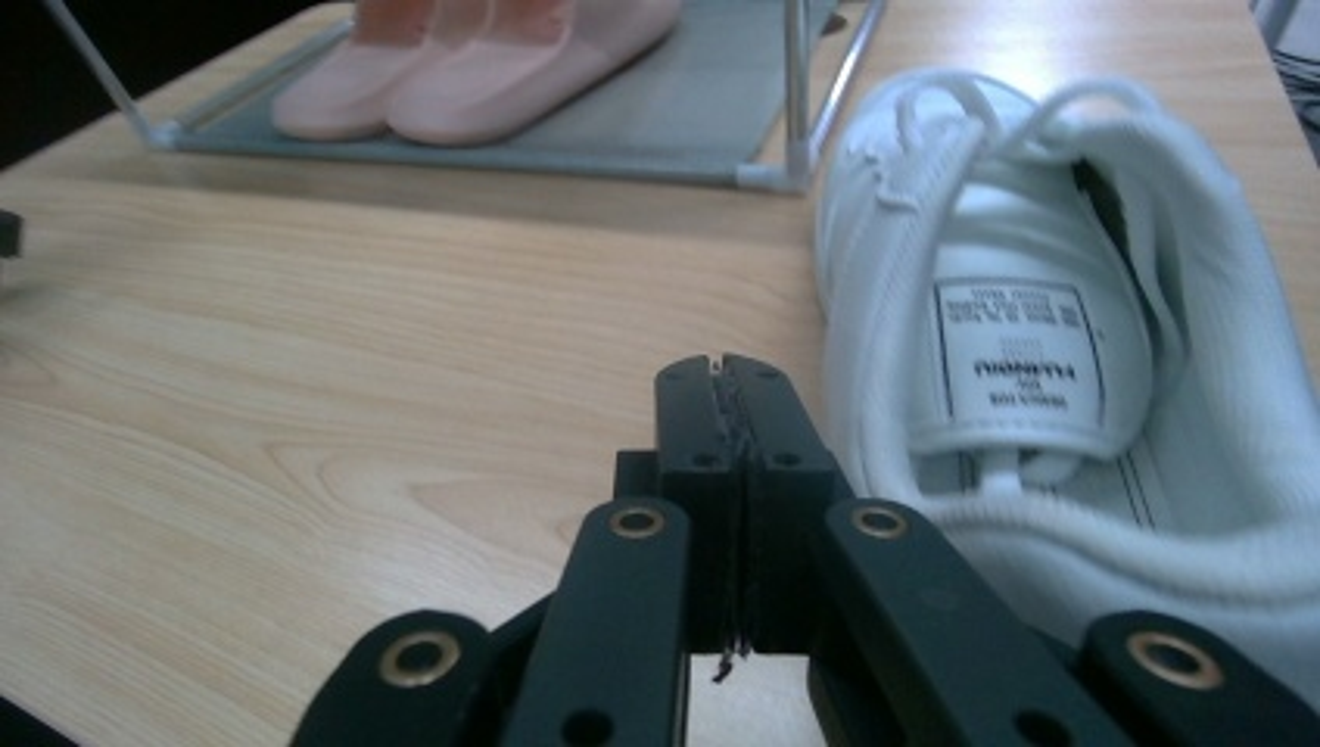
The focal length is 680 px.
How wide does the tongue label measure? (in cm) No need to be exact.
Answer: 3
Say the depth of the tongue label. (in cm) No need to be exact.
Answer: 16
